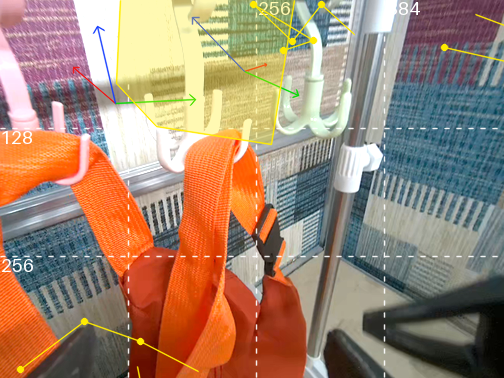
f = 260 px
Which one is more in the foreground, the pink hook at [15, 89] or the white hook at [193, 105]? The pink hook
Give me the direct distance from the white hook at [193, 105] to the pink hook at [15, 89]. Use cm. About 9.8 centimetres
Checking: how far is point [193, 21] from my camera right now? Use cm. About 15.5 centimetres
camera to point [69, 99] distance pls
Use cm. About 28.1 centimetres
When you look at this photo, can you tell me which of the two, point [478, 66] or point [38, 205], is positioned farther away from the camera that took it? Point [478, 66]
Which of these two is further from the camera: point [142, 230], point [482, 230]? Point [482, 230]
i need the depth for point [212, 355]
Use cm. About 17.8 centimetres
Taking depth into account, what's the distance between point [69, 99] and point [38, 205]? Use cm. About 12.2 centimetres
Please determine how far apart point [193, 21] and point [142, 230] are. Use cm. About 13.5 centimetres
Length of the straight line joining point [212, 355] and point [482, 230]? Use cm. About 61.9 centimetres
